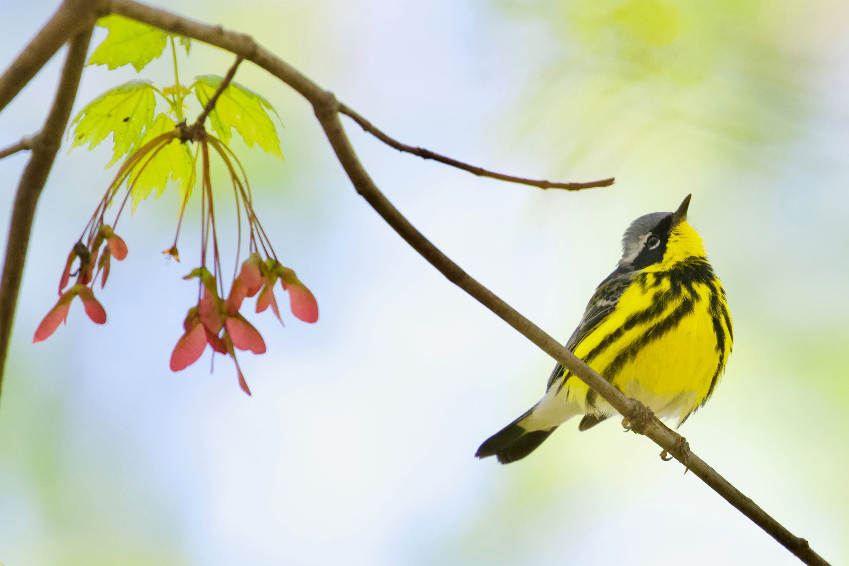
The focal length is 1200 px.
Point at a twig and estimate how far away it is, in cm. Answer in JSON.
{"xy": [461, 164], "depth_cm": 35.3}
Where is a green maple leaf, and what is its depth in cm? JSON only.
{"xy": [131, 43], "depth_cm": 39.3}
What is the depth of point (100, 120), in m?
0.408
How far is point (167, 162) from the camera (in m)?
0.416
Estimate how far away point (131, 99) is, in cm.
40.7
